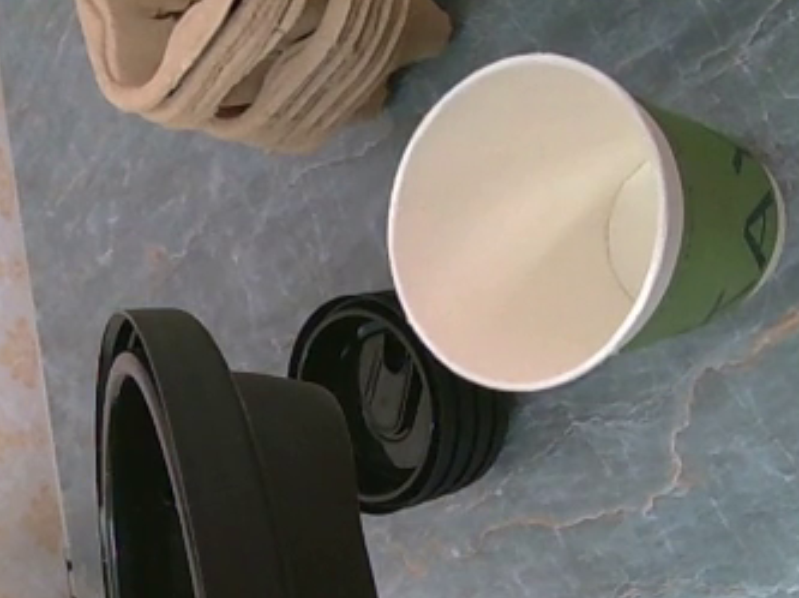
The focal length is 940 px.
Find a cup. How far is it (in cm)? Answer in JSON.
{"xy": [574, 222], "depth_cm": 33.2}
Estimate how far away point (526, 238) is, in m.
0.316
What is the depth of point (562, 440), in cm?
37.6
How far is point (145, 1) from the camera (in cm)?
36.6
